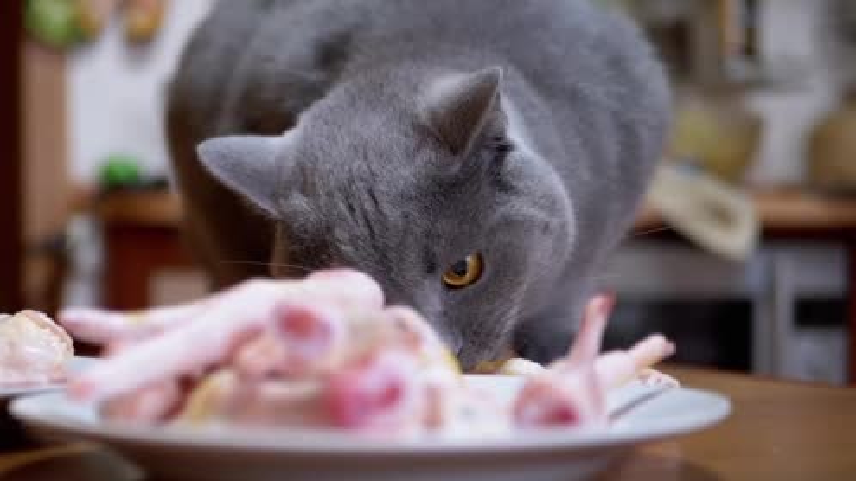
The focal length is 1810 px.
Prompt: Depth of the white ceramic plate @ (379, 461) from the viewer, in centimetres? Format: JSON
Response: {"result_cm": 60.8}

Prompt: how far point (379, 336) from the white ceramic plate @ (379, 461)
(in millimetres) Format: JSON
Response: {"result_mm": 49}

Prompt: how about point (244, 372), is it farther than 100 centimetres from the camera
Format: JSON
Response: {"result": false}

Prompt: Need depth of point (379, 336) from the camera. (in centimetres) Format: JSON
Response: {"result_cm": 63.6}

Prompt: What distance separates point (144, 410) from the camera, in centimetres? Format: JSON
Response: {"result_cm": 65.5}

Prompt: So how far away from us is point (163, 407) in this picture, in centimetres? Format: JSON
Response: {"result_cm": 65.9}

